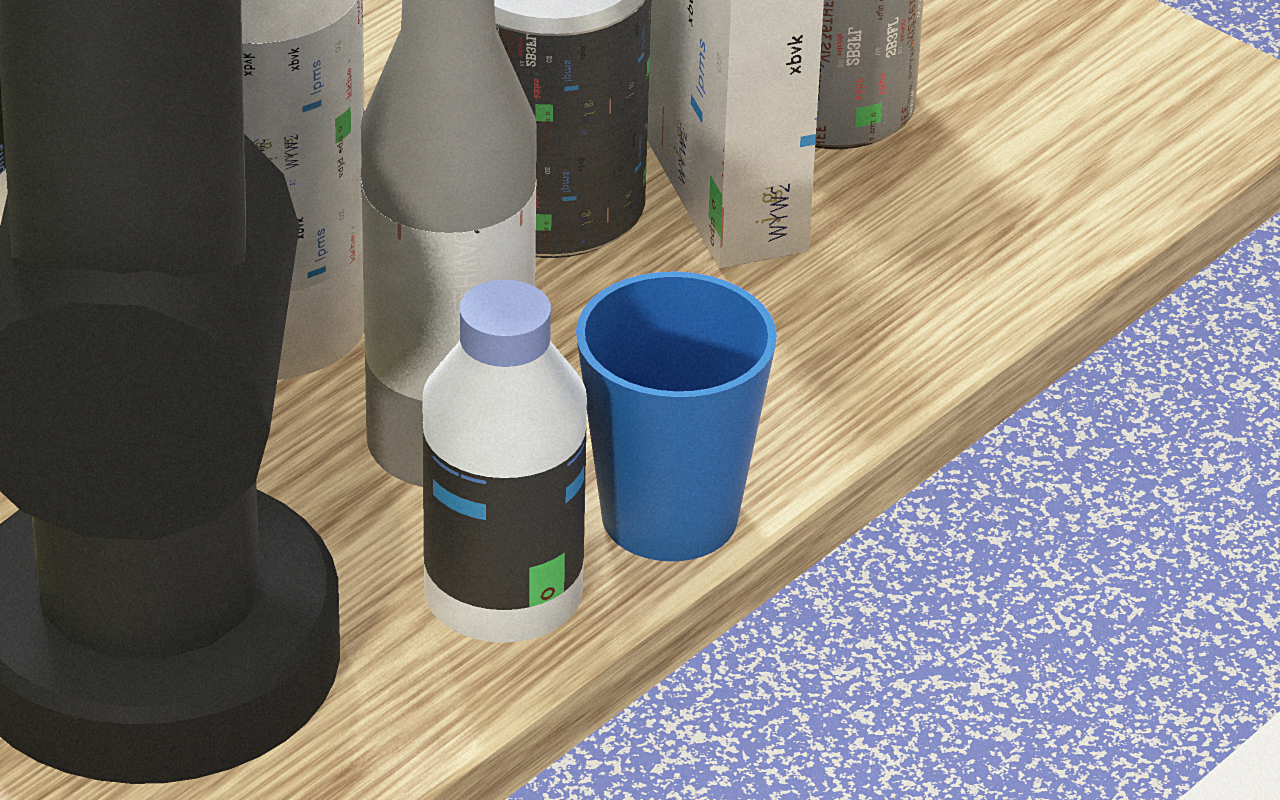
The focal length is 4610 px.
Query: So how far away from us is the bottle @ <504, 472> in this picture?
a. 1.5 m b. 2.7 m c. 4.6 m d. 0.9 m
Result: a.
Query: Tell me the distance from the viewpoint to the cup @ <673, 407>.
a. 1.6 m b. 0.8 m c. 3.2 m
Result: a.
Query: Could you estimate how far the surface at <638, 137> is from the camera?
a. 3.7 m b. 2.5 m c. 1.7 m d. 1.2 m
Result: c.
